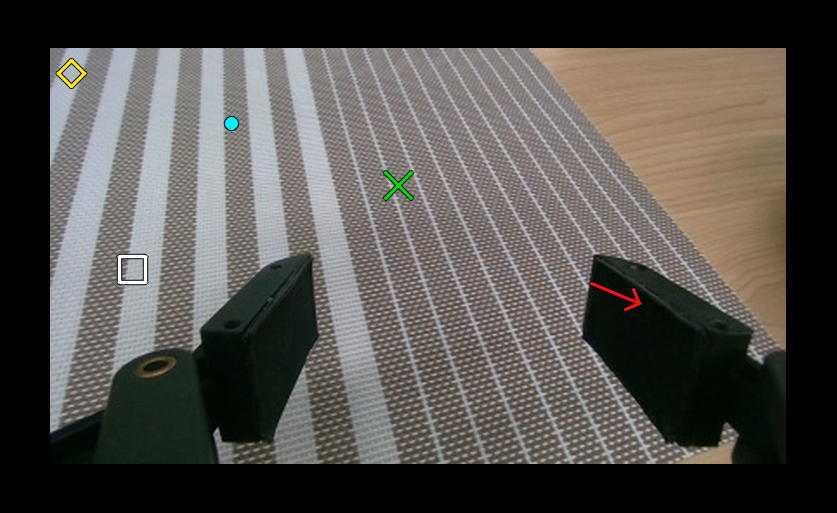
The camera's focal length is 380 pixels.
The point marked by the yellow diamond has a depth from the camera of 0.191 m.
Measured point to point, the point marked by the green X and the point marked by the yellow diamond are 0.179 m apart.
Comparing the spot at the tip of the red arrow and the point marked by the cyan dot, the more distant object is the point marked by the cyan dot.
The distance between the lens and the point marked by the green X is 0.171 m.
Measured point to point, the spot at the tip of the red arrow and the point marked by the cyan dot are 0.188 m apart.
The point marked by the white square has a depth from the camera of 0.134 m.
